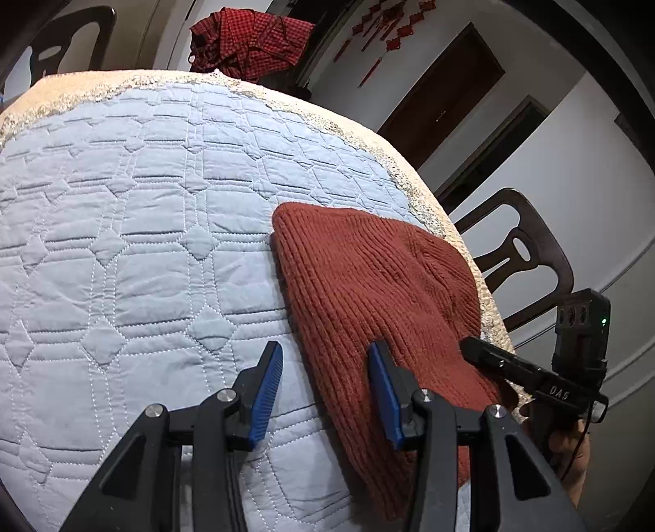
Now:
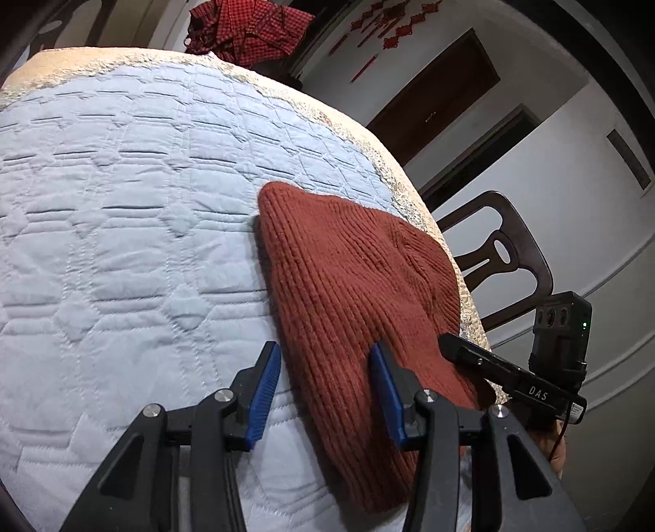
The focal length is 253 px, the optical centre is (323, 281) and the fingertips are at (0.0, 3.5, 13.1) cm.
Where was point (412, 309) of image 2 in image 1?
[429, 320]
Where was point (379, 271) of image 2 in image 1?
[396, 283]
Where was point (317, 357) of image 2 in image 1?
[338, 372]
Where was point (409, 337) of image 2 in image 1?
[427, 347]
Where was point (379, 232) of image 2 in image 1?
[397, 242]
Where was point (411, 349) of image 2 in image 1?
[429, 360]
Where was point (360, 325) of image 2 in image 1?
[378, 338]
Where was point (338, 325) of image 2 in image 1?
[356, 340]
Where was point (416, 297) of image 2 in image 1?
[436, 305]
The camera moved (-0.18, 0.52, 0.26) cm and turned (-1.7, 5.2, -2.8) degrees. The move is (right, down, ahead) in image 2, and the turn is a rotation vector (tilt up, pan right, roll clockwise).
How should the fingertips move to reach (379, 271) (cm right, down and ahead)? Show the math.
Same point in image 1: (396, 283)
Lens distortion: small
Without the rotation = (396, 283) rotated by (1.7, -5.2, 2.8) degrees = (372, 278)
Disparity in x = 372 − 379 = -7 px, too small to triangulate
Depth by eye ≈ 15.8 cm
Right of the camera = (x − centre x) × depth / focal length = (379 − 323) × 15.8 / 253 = 3.5 cm
Down from the camera = (y − centre y) × depth / focal length = (271 − 281) × 15.8 / 253 = -0.6 cm
From the fingertips = (right, down, depth) − fingertips = (3.5, -0.6, 15.8) − (0.0, 3.5, 13.1) = (3.5, -4.1, 2.7) cm
Is that point where the fingertips would close? no
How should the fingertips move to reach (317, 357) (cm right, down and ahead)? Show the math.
Same point in image 1: (338, 372)
Lens distortion: small
Without the rotation = (338, 372) rotated by (1.7, -5.2, 2.8) degrees = (311, 364)
Disparity in y = 364 − 357 = 7 px, too small to triangulate
Depth by eye ≈ 11.9 cm
Right of the camera = (x − centre x) × depth / focal length = (317 − 323) × 11.9 / 253 = -0.3 cm
Down from the camera = (y − centre y) × depth / focal length = (357 − 281) × 11.9 / 253 = 3.6 cm
From the fingertips = (right, down, depth) − fingertips = (-0.3, 3.6, 11.9) − (0.0, 3.5, 13.1) = (-0.3, 0.1, -1.2) cm
Is that point where the fingertips would close? yes
